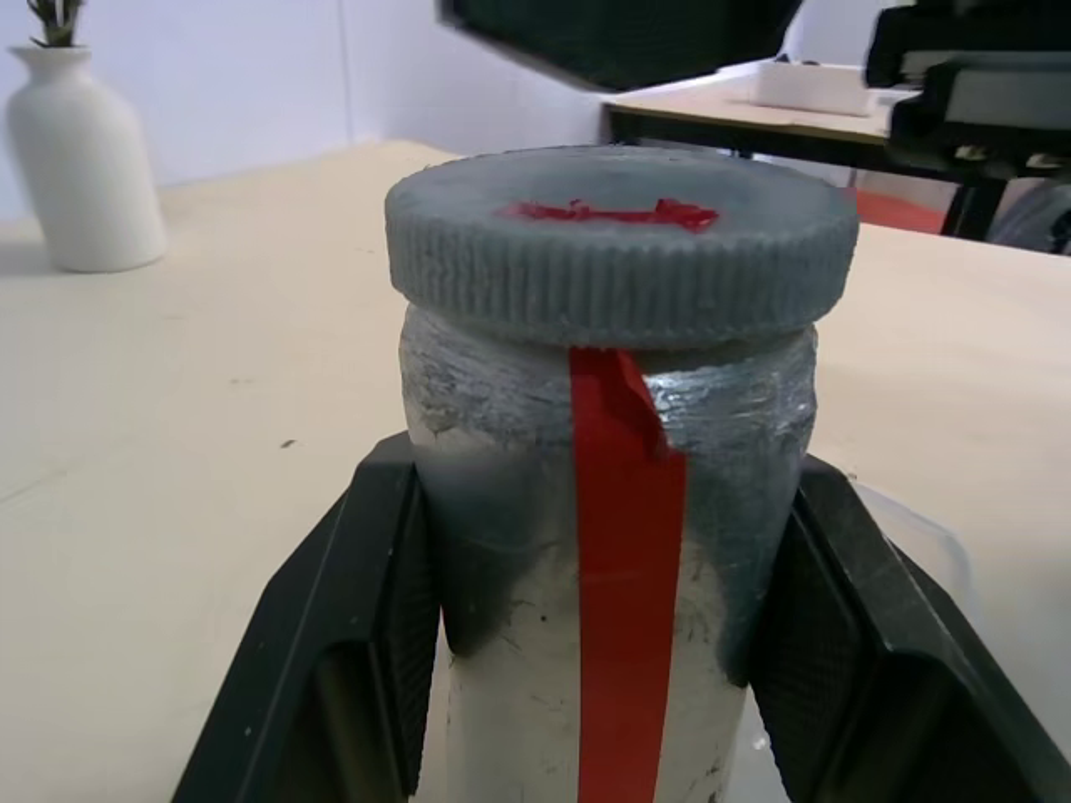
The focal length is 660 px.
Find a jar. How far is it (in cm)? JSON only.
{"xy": [601, 487], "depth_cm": 6.0}
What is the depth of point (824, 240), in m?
0.059
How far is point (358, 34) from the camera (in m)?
0.752
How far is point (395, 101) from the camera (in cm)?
81.0
